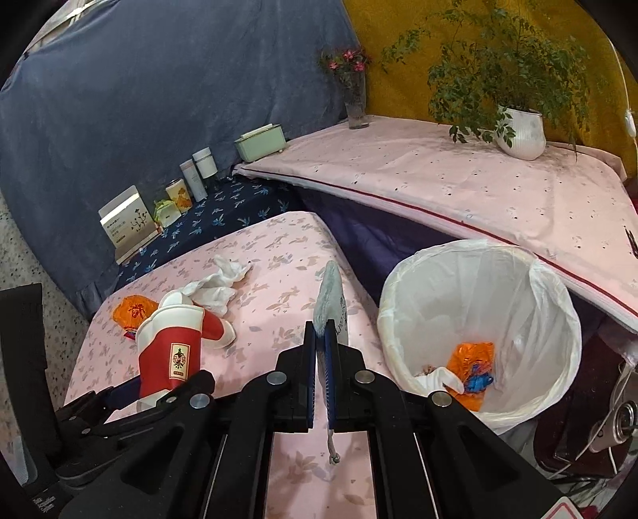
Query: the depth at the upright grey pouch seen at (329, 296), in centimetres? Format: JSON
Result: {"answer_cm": 13.7}
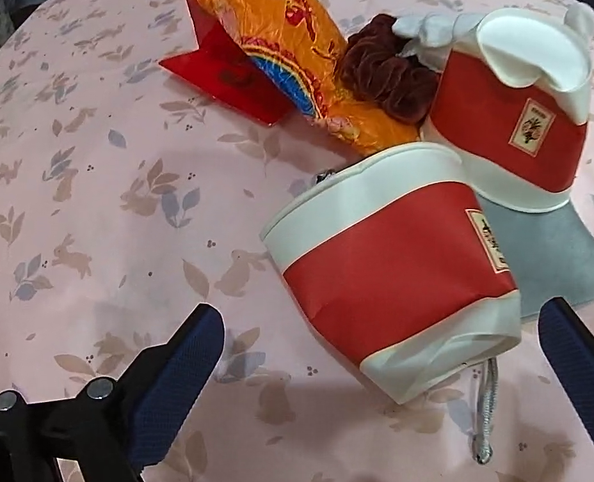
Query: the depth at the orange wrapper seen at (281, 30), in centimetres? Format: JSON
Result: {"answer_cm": 14.9}
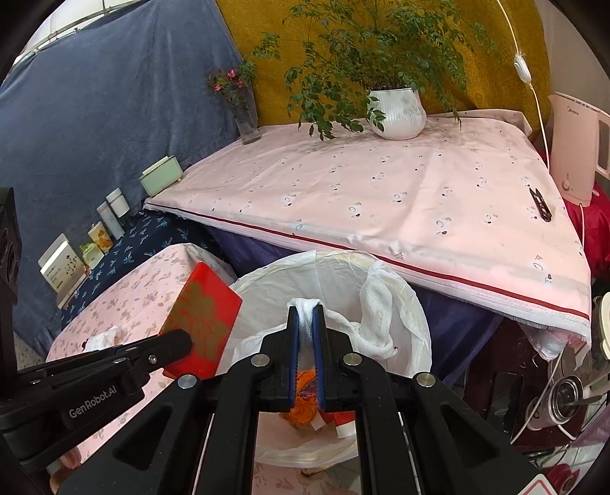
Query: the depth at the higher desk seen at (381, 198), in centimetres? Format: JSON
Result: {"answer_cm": 33.5}
